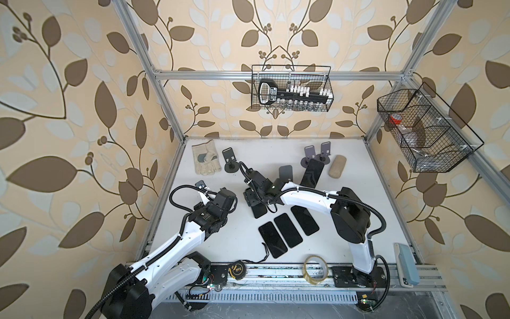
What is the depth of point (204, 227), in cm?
56.2
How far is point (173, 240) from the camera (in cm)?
49.8
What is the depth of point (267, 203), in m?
0.646
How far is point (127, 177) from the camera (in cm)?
79.1
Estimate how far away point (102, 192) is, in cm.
67.3
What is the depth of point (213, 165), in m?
1.085
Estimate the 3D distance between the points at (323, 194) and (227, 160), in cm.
61.0
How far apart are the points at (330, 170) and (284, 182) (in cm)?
49.0
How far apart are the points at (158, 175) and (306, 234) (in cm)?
78.8
